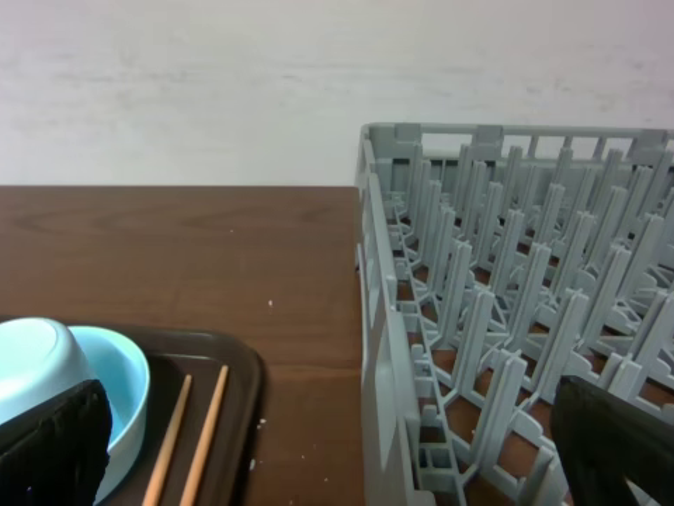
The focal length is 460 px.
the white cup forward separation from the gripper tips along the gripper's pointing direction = 9.8 cm
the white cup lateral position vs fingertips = 14.1 cm to the left
